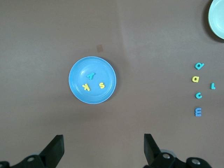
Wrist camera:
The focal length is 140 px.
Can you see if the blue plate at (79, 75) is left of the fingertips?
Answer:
Yep
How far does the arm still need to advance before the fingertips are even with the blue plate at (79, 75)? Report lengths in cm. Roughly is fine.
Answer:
42 centimetres.
